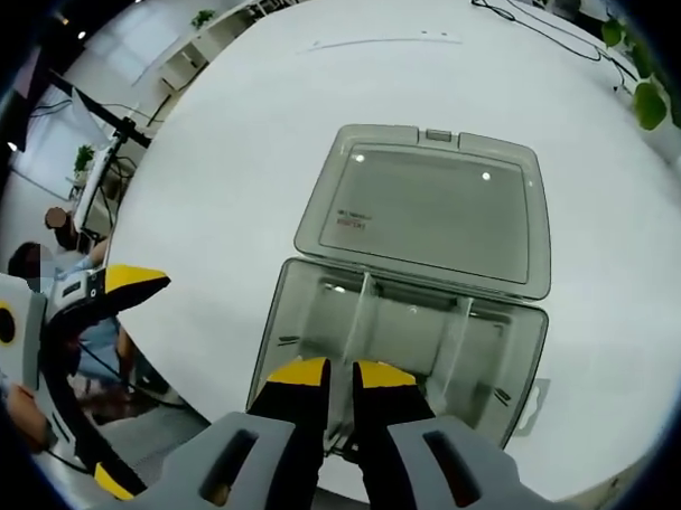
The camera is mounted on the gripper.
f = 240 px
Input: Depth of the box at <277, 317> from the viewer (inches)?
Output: ~5.5 inches.
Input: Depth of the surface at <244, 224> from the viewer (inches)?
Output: ~8.8 inches.
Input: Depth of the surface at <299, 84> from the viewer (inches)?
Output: ~10.6 inches.
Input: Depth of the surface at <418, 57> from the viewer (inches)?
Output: ~8.7 inches.
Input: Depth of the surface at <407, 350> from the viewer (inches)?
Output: ~5.8 inches.
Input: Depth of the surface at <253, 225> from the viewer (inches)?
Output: ~8.6 inches.
